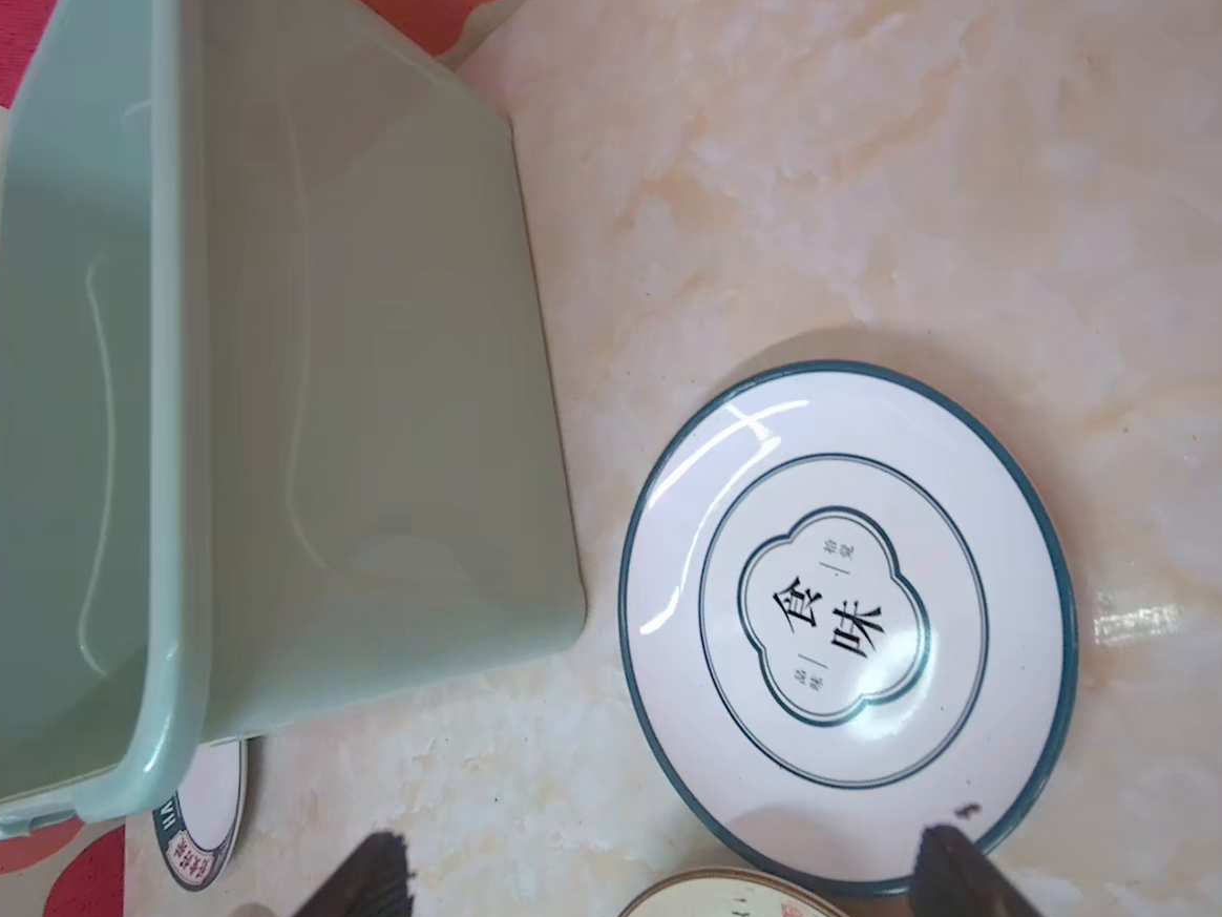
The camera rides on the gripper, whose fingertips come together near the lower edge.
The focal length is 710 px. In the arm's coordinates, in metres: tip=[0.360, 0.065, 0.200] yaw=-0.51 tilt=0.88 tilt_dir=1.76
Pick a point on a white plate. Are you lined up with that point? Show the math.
White plate: at (846, 596)
Going straight down, the gripper lands at: (984, 700)
Offset right in the image: about -0.047 m
Offset up in the image: about 0.032 m
Image right, in the arm's axes = (cos(yaw), sin(yaw)) = (cos(-0.51), sin(-0.51)) = (0.873, -0.488)
Image up, in the arm's axes = (-sin(yaw), cos(yaw)) = (0.488, 0.873)
Move = offset right * image right + offset up * image up = -0.047 * (0.873, -0.488) + 0.032 * (0.488, 0.873) = (-0.025, 0.051) m
New position = tip + move = (0.360, 0.065) + (-0.025, 0.051) = (0.335, 0.116) m
Distance to move = sqrt((-0.025)^2 + 0.051^2) = 0.057 m
Lined up (within 0.02 m)? 0.057 >= 0.02, so no
